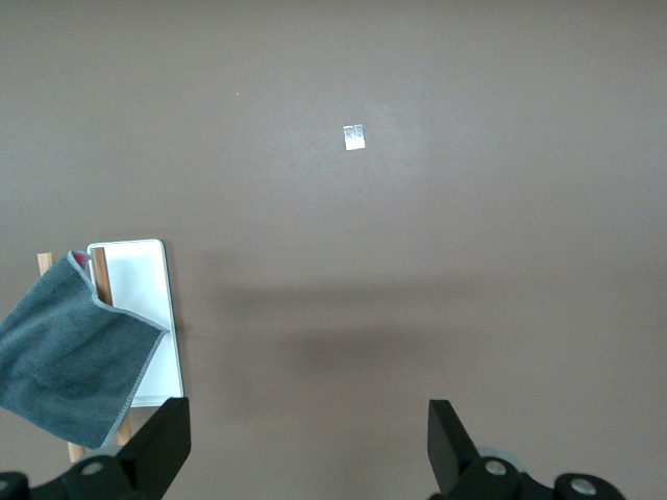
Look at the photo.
camera-to-tray located at [141, 292] distance - 22.3 inches
camera-to-thin wooden strip located at [102, 272] distance - 18.3 inches
camera-to-spot at [113, 278] distance - 22.2 inches
camera-to-spot at [46, 59] distance - 21.1 inches
